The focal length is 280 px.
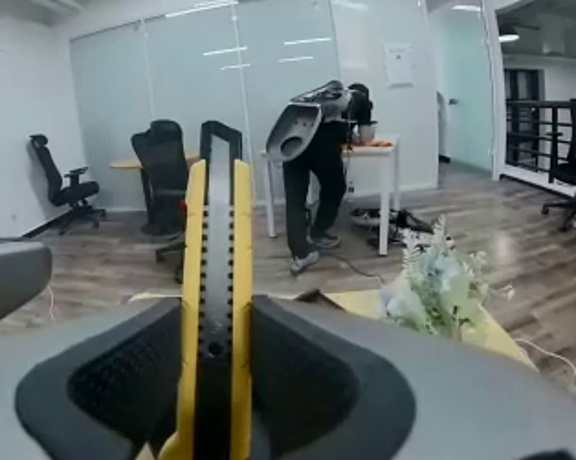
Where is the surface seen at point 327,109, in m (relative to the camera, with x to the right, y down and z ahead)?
(0.255, -0.698, 1.559)

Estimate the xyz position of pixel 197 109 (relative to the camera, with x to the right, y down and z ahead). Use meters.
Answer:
(-0.922, -1.256, 2.592)

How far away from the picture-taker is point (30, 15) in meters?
1.558

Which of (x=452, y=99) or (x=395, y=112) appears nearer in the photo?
(x=395, y=112)

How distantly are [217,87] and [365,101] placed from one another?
158.2cm

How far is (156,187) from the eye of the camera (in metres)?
1.632

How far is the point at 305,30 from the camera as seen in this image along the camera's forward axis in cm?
238.5

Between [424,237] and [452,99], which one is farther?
[452,99]

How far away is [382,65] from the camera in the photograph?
2601mm

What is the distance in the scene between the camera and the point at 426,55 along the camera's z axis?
102.55 inches

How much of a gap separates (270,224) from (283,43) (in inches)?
72.13

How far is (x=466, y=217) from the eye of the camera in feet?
7.790

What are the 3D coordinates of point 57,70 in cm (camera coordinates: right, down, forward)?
(-263.3, -177.9, 213.3)

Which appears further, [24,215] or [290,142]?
[24,215]

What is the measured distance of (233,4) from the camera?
2200 millimetres

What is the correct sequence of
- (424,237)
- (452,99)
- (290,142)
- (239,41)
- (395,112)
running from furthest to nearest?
(452,99) → (395,112) → (239,41) → (424,237) → (290,142)

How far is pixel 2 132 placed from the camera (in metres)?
1.630

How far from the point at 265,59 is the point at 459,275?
2.787 m

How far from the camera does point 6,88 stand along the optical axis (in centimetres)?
155.2

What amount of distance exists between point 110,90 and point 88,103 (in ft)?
1.150

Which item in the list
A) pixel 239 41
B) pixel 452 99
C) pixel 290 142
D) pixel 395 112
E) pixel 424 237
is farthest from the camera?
pixel 452 99

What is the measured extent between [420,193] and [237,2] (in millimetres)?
2833

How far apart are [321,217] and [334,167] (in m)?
0.350
